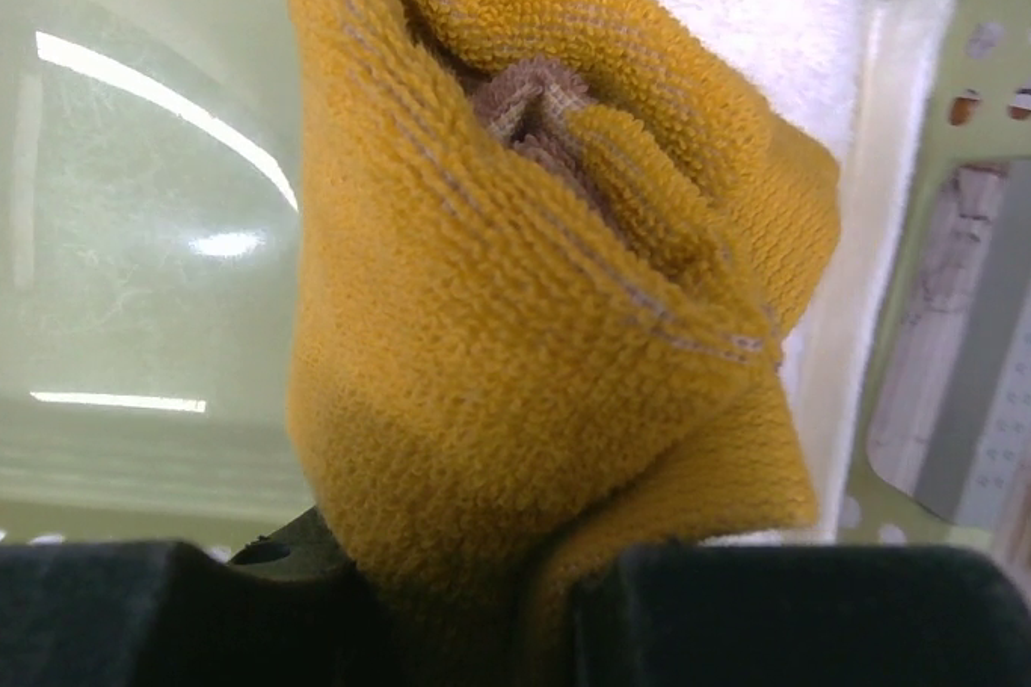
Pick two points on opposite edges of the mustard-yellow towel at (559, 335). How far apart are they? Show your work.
Physical span ≈ 5.8 cm
Endpoints: (295, 337), (782, 334)
Span in the image = √((782 − 295)² + (337 − 334)²) = 487 px
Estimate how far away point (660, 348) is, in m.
0.067
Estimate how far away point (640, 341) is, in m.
0.066
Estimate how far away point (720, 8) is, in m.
0.140
